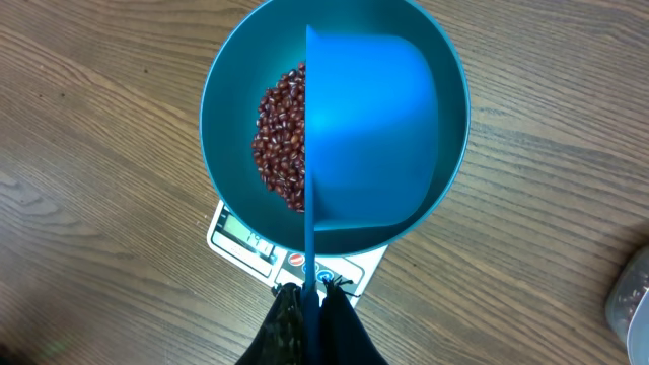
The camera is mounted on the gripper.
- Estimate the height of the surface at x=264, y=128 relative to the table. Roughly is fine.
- 2 inches
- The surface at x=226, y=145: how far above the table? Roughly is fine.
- 3 inches
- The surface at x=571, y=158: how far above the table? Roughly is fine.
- 0 inches
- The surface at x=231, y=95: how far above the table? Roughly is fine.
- 3 inches
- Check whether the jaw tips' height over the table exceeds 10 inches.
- No
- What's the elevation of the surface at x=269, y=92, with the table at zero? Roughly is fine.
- 2 inches
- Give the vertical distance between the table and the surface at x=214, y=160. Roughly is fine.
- 4 inches
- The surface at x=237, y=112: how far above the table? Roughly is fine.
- 3 inches
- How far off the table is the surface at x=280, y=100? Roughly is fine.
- 2 inches
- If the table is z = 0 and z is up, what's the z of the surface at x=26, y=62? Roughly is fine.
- 0 inches
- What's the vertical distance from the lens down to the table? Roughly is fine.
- 12 inches
